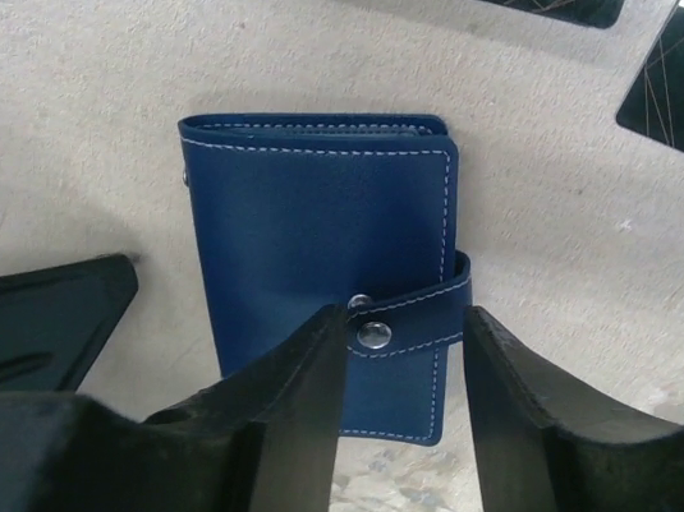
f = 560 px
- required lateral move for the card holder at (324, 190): left
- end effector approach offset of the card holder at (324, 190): 2.3 cm
